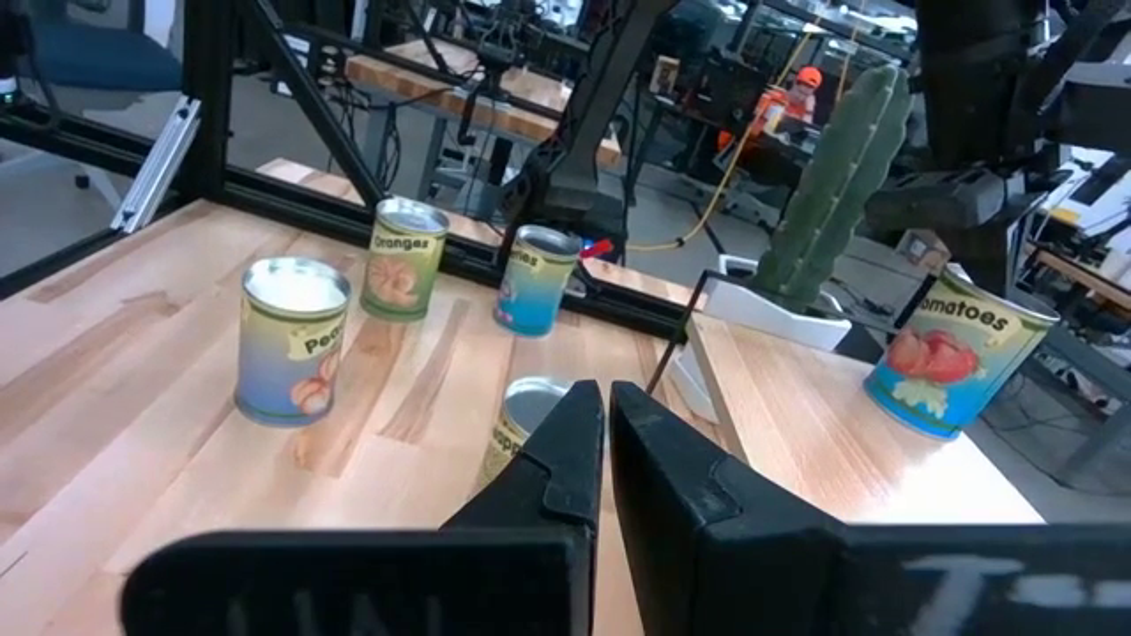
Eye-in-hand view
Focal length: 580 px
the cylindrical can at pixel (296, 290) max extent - 4.5 inches
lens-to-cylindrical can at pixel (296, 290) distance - 14.6 inches
